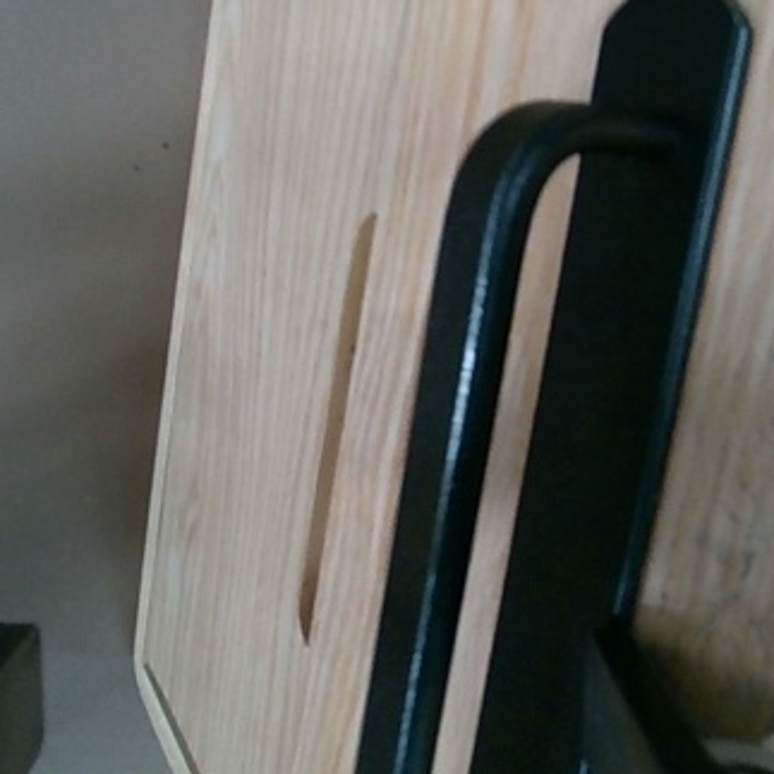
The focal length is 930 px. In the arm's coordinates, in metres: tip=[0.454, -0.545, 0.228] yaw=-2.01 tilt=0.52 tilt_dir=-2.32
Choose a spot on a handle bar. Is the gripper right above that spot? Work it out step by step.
Handle bar: pixel (442, 502)
Going straight down, the gripper lands at: (306, 595)
Offset right in the image: about 0.007 m
Offset up in the image: about 0.033 m
Image right, in the arm's axes = (cos(yaw), sin(yaw)) = (cos(-2.01), sin(-2.01)) = (-0.425, -0.905)
Image up, in the arm's axes = (-sin(yaw), cos(yaw)) = (0.905, -0.425)
Move = offset right * image right + offset up * image up = 0.007 * (-0.425, -0.905) + 0.033 * (0.905, -0.425) = (0.027, -0.020) m
Goal = tip + move = (0.454, -0.545) + (0.027, -0.020) = (0.481, -0.565) m
Distance to move = sqrt(0.027^2 + (-0.020)^2) = 0.034 m
Lined up (within 0.02 m)? 0.034 >= 0.02, so no
